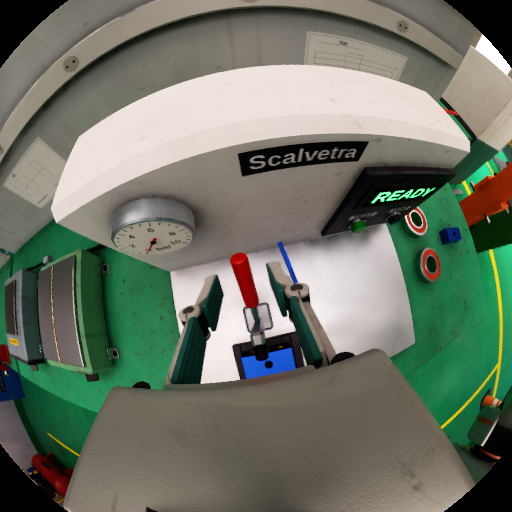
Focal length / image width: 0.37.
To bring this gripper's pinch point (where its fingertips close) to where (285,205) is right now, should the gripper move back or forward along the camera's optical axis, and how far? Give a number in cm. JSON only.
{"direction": "forward", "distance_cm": 2.4}

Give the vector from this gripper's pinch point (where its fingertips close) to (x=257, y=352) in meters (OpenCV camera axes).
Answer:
(0.012, 0.069, 0.008)

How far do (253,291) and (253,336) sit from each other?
49mm

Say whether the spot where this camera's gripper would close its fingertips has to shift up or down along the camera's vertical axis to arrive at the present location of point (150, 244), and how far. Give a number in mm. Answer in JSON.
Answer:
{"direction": "up", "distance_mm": 40}

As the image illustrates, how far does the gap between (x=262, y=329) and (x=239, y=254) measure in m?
0.086

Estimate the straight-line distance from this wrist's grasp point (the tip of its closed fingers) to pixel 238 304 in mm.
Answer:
174

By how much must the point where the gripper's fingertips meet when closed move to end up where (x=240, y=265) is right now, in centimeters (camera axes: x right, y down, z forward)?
(-0.4, -2.0, 1.1)

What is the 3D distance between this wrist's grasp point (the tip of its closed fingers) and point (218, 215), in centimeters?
7.5

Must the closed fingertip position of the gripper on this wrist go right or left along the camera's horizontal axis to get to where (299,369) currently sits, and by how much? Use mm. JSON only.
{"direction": "right", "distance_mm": 24}

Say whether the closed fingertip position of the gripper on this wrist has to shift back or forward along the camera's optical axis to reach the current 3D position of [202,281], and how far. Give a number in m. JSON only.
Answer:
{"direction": "forward", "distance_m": 0.177}

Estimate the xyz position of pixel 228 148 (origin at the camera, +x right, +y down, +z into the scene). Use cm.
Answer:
(-1.7, -6.6, 10.4)

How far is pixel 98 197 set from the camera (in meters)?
0.103

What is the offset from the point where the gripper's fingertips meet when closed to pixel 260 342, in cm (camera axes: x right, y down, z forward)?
(1.5, 5.7, 0.8)

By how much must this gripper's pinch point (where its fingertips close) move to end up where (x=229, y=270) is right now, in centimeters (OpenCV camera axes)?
(-3.8, -0.2, 17.9)

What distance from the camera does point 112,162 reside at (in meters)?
0.096

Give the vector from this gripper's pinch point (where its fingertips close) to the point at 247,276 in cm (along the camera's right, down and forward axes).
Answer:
(0.2, -0.8, 2.1)

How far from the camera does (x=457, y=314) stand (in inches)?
12.20

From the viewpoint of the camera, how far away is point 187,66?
228 mm

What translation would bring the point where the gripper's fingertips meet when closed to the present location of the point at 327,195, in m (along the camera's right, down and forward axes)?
(0.087, -0.094, 0.018)
